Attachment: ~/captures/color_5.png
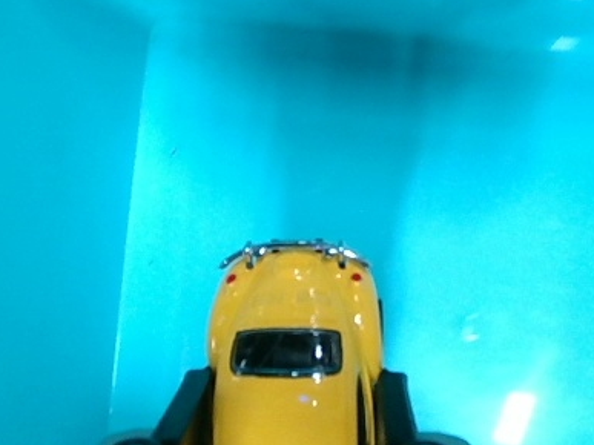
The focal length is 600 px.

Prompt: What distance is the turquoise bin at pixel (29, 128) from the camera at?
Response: Around 192 millimetres

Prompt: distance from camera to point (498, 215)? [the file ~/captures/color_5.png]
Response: Around 223 millimetres

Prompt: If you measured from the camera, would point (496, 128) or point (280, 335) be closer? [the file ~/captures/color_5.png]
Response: Point (280, 335)

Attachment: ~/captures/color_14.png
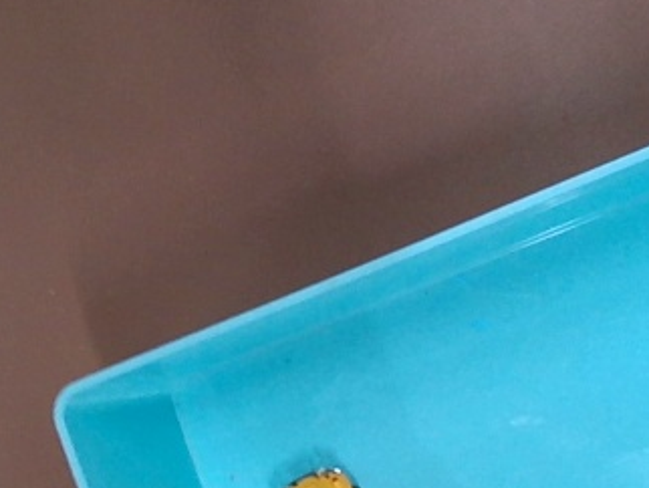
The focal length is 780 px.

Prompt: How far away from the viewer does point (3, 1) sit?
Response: Around 455 millimetres

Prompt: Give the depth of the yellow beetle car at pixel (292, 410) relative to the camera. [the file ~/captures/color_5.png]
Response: Around 141 millimetres

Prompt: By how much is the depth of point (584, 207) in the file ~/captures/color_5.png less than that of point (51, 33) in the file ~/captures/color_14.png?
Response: 231 millimetres

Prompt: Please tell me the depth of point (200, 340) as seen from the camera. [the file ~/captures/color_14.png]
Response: Around 314 millimetres

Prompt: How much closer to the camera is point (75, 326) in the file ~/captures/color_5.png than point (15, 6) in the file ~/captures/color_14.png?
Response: 218 millimetres

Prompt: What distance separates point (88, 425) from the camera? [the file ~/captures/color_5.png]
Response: Around 255 millimetres

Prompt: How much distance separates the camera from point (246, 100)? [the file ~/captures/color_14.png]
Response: Around 419 millimetres

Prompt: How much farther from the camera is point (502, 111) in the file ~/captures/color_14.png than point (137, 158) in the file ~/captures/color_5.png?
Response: 140 millimetres

